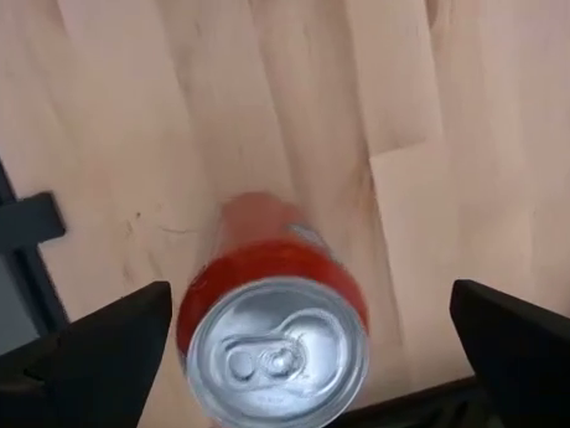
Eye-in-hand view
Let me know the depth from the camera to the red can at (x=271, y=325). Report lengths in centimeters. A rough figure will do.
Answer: 12 centimeters.
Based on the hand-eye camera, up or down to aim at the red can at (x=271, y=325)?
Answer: Down.
